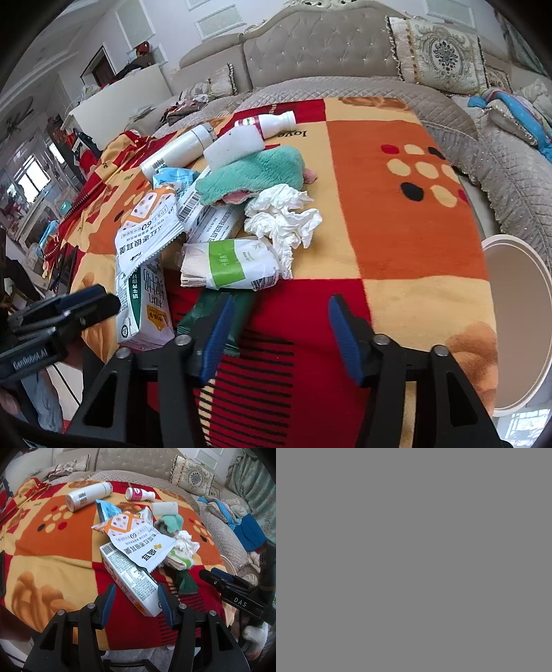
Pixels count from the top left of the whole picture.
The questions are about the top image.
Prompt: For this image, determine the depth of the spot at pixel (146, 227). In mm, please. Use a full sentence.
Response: The spot at pixel (146, 227) is at a depth of 180 millimetres.

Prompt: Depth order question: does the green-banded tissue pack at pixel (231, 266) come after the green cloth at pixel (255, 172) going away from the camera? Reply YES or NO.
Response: NO

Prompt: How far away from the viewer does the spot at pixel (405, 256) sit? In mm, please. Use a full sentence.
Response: Seen from the camera, the spot at pixel (405, 256) lies at a depth of 161 millimetres.

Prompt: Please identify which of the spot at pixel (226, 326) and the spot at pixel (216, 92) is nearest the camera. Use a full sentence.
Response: The spot at pixel (226, 326) and the spot at pixel (216, 92) differ in depth, and the closer of them is the spot at pixel (226, 326).

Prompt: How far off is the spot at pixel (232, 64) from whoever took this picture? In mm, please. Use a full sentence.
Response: The z-distance from the camera to the spot at pixel (232, 64) is 1258 millimetres.

